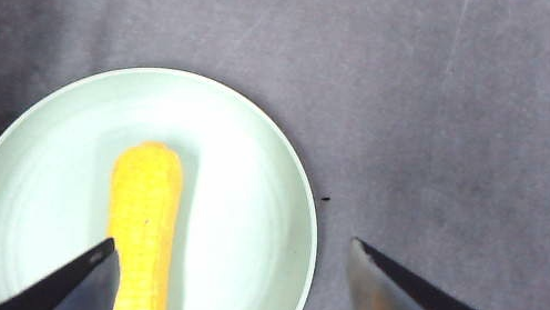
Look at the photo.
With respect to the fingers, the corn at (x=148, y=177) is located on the left.
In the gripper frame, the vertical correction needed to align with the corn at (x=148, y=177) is 3.9cm down.
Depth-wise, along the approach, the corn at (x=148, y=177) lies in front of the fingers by 13.6cm.
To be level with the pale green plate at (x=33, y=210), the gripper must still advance 15.4cm.
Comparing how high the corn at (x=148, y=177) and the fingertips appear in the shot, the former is higher.
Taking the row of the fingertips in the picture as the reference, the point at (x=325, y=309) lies below it.
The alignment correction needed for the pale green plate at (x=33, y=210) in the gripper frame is 12.0cm to the left and 6.8cm down.
